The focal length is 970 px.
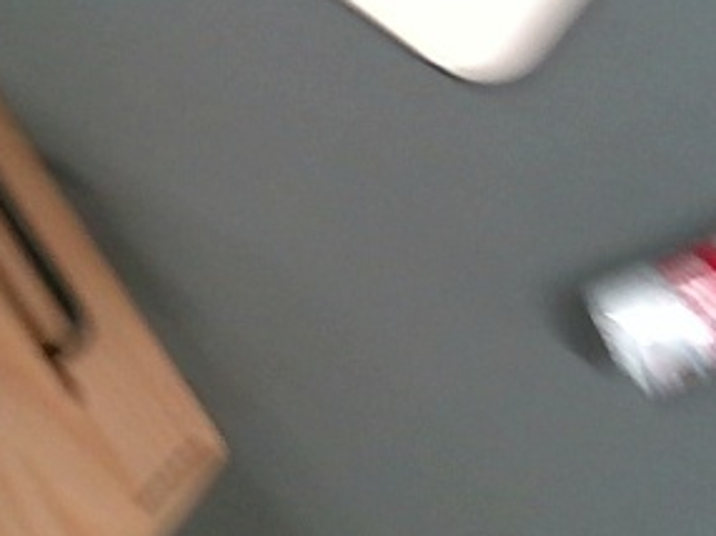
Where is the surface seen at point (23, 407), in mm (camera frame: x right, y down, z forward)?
(-140, 58, 393)

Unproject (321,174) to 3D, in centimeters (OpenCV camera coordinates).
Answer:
(-2.2, -5.4, 54.8)

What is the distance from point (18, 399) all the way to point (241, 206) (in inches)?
7.99

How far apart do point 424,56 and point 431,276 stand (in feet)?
0.40

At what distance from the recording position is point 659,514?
557 mm

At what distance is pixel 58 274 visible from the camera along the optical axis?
0.46m

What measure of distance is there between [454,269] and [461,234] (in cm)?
2.0

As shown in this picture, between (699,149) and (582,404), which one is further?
(582,404)

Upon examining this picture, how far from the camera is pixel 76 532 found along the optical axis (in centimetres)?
38.4

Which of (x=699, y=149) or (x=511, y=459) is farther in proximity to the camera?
(x=511, y=459)

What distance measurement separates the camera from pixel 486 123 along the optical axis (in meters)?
0.53

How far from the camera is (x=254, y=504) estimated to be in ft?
1.94

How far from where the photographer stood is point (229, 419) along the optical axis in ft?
1.91

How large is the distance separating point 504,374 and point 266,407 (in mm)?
140

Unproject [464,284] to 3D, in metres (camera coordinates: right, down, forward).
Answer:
(0.058, 0.009, 0.549)

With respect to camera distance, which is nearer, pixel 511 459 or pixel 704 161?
pixel 704 161

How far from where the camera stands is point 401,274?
553mm

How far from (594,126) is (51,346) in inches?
11.88

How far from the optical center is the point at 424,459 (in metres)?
0.57

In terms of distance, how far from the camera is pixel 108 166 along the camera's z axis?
0.56 meters

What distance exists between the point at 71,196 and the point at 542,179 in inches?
10.81
